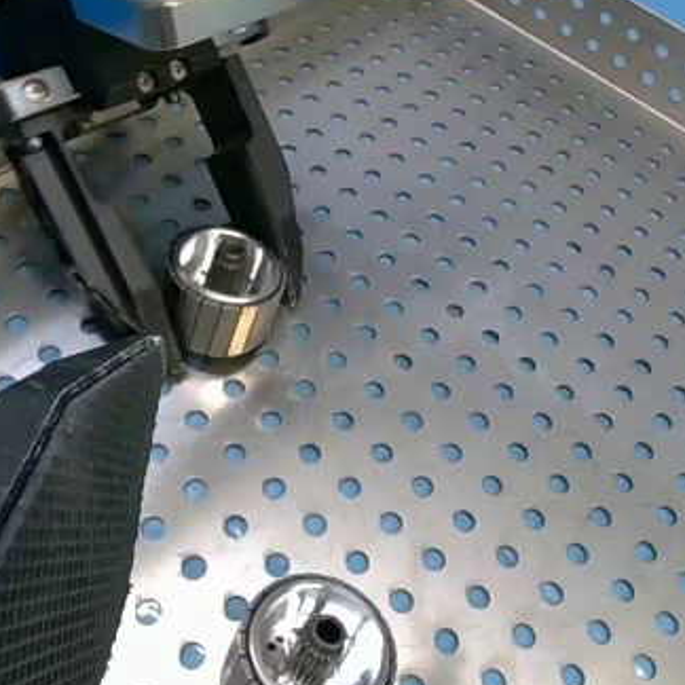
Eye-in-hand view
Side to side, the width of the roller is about 29mm.
